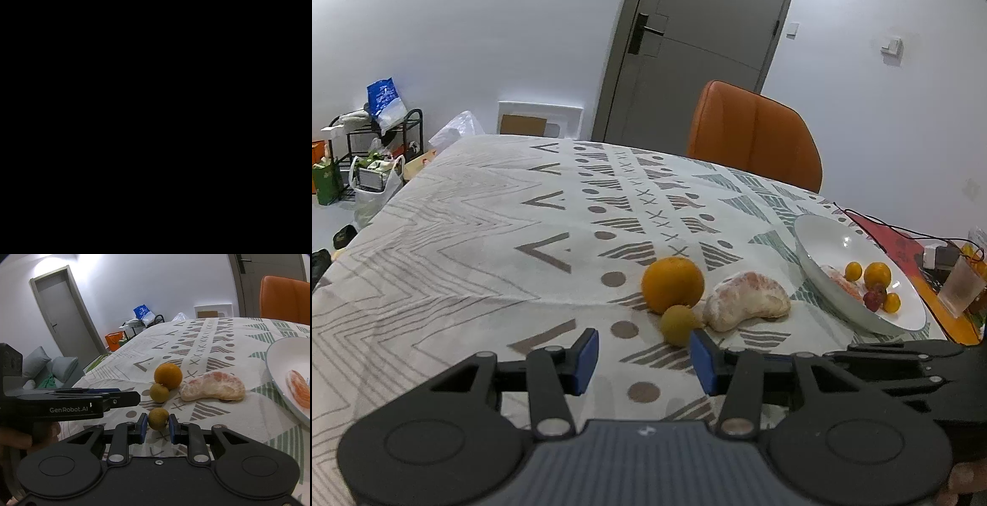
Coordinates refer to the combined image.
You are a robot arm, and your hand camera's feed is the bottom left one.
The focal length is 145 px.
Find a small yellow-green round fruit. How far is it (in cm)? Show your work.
Location: (158, 418)
Edge pixels: (155, 430), (160, 407)
Apparent span = sqrt((160 - 155)^2 + (430 - 407)^2) = 24 px
Actual span: about 2.2 cm
Distance from the camera = focal length * actual span / apparent span = 145 * 2.2 / 24 = 13.3 cm
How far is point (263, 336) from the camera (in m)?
0.252
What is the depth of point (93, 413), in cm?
10.8
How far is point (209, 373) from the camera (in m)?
0.196
